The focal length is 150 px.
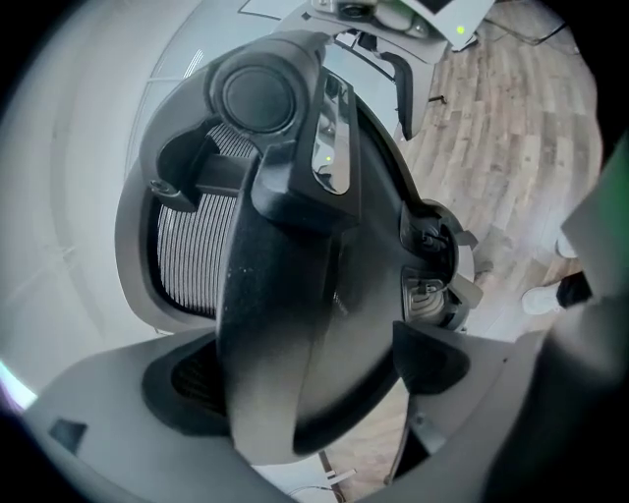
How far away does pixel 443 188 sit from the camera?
29.62 inches

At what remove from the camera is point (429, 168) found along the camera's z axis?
0.844 m

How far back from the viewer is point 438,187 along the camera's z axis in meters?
0.786

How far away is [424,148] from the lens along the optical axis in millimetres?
884

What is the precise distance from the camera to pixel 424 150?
88.3 centimetres

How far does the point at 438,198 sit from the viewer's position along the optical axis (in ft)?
2.574

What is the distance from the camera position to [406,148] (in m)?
1.043

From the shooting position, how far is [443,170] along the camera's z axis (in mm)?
748

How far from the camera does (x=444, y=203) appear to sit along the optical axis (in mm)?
746
